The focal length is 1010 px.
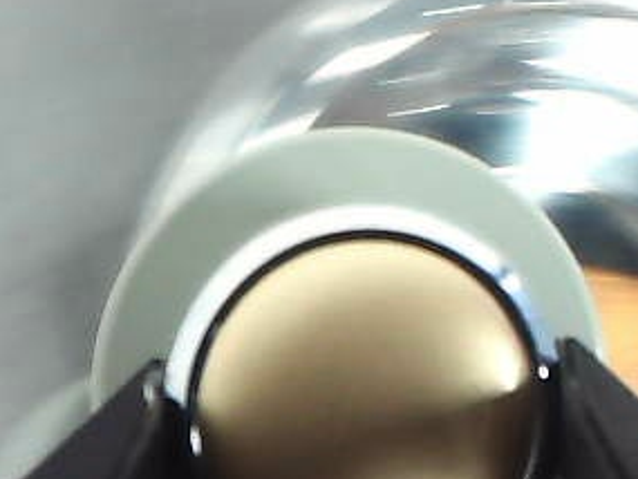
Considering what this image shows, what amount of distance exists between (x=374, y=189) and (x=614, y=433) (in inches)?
1.67

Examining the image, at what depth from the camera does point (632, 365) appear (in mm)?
245

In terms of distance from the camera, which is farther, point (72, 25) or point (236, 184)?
point (72, 25)

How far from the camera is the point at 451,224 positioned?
11.5 cm

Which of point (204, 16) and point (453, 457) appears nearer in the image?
point (453, 457)

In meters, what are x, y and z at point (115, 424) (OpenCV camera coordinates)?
(-0.021, 0.019, 0.108)

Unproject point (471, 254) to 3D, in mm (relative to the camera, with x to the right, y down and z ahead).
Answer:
(17, 2, 114)

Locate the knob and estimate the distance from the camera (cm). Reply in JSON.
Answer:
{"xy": [366, 444], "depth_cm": 11.0}

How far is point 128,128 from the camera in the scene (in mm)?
403

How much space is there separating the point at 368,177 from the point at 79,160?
0.954 feet

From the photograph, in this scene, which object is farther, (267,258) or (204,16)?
(204,16)

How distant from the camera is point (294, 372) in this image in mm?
111

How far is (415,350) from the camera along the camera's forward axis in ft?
0.364

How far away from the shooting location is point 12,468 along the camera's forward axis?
38.9 centimetres

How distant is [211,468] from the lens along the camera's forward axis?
11.1cm

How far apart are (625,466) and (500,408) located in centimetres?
1.7

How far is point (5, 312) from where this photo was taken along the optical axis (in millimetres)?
397

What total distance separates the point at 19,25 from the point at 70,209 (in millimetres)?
76
